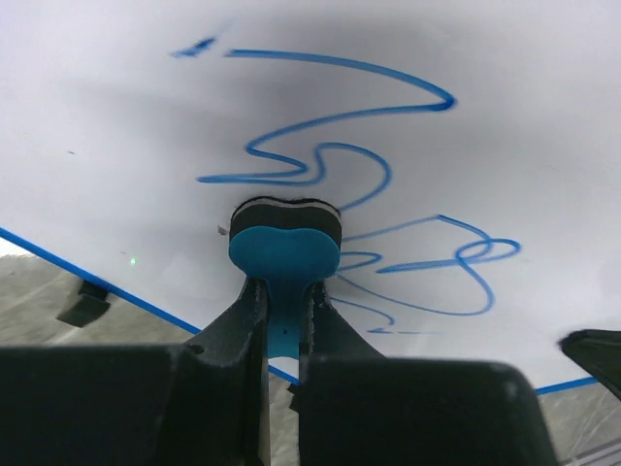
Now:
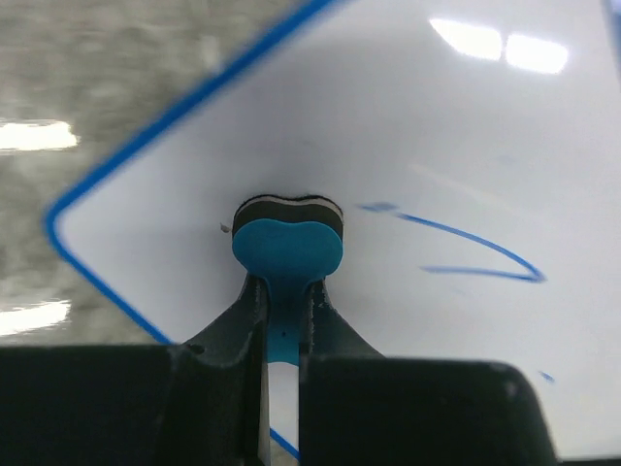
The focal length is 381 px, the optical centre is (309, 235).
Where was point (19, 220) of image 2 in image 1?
out of view
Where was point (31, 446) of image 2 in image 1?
on the gripper
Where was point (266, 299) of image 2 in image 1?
on the gripper
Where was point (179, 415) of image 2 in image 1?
on the gripper
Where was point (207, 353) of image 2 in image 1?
on the gripper
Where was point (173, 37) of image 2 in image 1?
out of view
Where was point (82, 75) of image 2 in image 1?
out of view
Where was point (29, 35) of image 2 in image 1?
out of view
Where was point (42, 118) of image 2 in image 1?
out of view
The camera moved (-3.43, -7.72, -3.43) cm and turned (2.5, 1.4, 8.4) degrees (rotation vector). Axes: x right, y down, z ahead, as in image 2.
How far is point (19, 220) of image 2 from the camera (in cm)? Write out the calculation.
Match in image 1: out of view, so can't triangulate
Estimated depth ≈ 16.8 cm
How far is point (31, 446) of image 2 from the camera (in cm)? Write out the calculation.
Match in image 1: it moves with the camera, so can't triangulate
Estimated depth ≈ 3.0 cm
